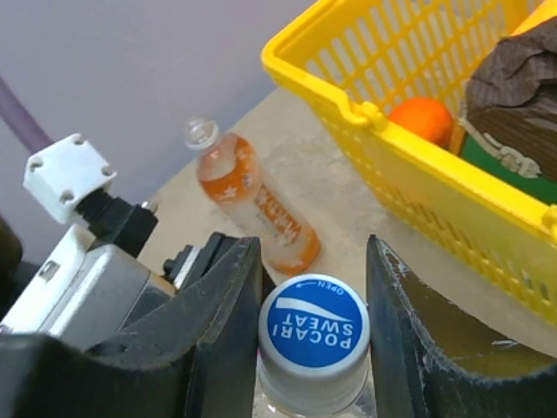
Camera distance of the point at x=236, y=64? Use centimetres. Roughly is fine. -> 80
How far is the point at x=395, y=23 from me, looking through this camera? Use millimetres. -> 498
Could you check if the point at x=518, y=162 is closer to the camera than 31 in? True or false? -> true
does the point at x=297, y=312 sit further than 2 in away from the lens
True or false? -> true
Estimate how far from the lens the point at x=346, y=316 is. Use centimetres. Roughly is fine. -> 14
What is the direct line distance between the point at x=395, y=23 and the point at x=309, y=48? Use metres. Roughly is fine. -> 0.10
